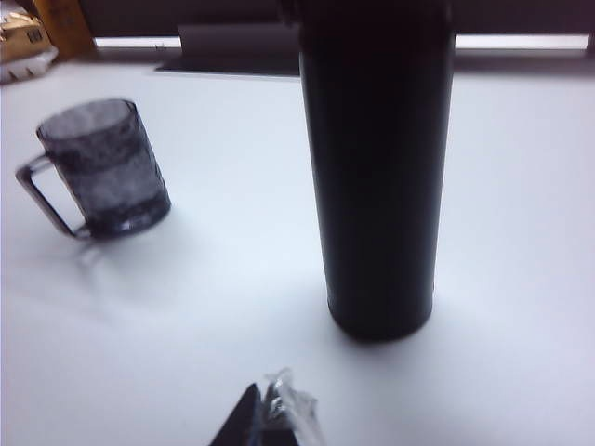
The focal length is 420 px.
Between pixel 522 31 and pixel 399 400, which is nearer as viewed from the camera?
pixel 399 400

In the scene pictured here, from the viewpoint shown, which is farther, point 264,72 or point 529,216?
point 264,72

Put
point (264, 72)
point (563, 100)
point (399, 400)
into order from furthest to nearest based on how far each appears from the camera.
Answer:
point (264, 72) → point (563, 100) → point (399, 400)

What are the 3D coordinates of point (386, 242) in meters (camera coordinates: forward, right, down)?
(0.204, 0.040, 0.010)

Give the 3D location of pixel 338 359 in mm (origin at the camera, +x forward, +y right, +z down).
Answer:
(244, 21, 79)

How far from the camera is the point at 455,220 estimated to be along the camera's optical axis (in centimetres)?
32.9

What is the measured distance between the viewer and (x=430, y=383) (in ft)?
0.739

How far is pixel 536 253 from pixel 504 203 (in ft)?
0.200

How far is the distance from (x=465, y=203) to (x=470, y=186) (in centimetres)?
2.5

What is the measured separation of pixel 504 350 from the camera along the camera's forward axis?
0.235 meters

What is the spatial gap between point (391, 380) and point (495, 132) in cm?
30.7

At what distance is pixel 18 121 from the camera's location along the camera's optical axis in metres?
0.647

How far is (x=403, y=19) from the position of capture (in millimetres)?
147

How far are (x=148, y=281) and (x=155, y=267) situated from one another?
0.015 meters

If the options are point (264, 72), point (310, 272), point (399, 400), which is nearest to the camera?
point (399, 400)

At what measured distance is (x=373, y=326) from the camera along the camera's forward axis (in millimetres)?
242

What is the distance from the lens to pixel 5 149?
0.564 metres

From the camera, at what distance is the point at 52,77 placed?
32.30 inches

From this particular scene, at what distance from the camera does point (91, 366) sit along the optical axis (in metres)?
0.262

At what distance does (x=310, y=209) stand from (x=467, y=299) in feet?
0.495

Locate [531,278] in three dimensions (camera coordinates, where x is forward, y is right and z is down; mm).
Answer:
(274, 147, 36)

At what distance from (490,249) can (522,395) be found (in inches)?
4.39
